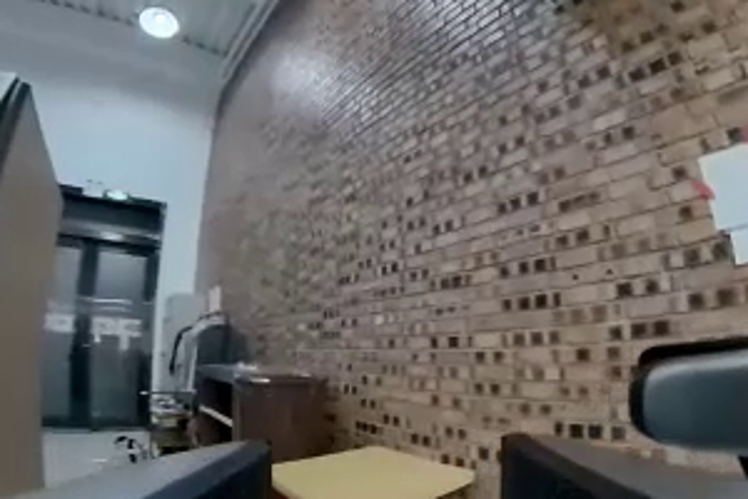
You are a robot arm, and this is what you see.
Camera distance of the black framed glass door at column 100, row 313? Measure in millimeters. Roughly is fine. 4211 mm
